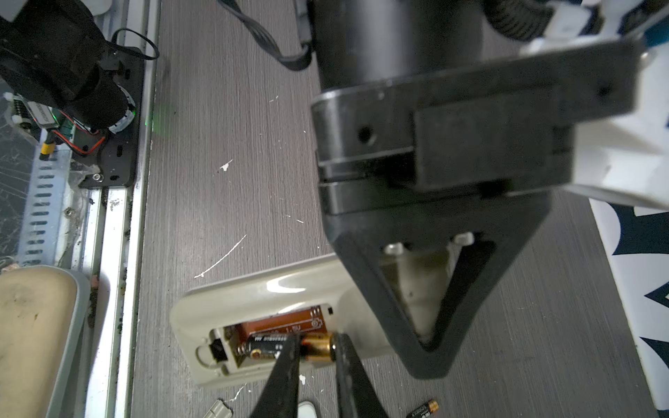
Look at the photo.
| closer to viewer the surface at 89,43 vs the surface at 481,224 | the surface at 481,224 |
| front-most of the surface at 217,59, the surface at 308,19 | the surface at 308,19 |
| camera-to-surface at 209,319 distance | 10 centimeters |
